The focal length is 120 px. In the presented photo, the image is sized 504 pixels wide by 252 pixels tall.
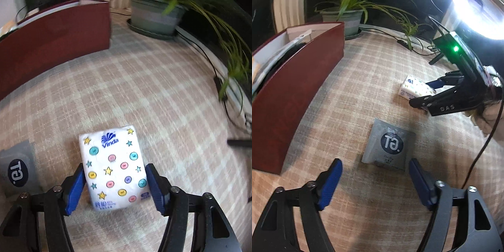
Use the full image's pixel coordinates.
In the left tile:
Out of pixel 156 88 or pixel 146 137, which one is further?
pixel 156 88

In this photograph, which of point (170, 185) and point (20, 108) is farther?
point (20, 108)

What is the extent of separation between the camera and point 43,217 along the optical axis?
0.086 meters

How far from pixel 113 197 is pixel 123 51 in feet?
0.764

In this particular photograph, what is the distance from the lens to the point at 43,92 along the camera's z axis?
149 mm

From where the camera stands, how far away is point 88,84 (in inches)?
6.34

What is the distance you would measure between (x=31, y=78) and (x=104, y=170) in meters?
0.210

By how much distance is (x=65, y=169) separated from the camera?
0.378ft

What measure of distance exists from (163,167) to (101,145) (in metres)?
0.077

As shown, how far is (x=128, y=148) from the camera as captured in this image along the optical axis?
0.103 m

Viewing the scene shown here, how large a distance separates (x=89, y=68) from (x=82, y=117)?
0.091 meters

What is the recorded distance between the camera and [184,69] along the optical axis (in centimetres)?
20.4

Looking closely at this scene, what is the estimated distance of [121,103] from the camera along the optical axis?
0.153 metres

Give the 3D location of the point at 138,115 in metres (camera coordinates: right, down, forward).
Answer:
(0.016, -0.013, 0.150)

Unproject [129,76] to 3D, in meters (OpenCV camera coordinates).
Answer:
(0.007, -0.078, 0.175)

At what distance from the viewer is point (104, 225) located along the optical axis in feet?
0.315

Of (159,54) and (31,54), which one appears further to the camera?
(159,54)
